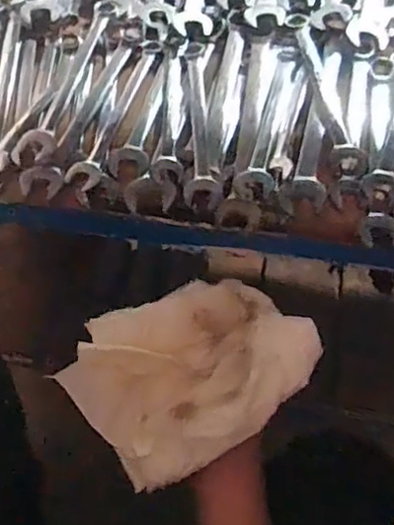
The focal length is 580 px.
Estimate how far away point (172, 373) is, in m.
0.52
